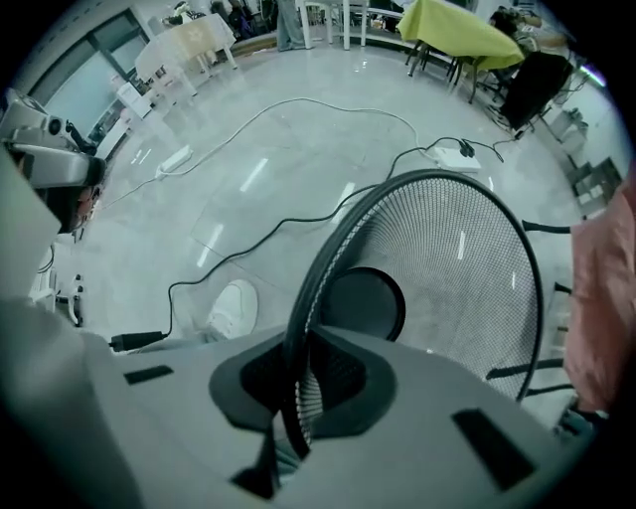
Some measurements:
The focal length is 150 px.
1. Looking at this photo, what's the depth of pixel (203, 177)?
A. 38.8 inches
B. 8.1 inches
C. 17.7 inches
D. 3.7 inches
C
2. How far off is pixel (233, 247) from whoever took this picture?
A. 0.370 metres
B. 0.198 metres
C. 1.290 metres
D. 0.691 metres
A
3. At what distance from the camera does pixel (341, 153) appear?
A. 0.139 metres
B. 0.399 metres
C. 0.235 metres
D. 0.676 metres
B
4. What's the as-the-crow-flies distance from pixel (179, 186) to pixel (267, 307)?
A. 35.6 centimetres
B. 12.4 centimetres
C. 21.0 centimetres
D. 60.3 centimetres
D
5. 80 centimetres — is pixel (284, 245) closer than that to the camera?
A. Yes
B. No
A
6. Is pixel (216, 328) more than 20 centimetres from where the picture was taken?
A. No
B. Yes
B
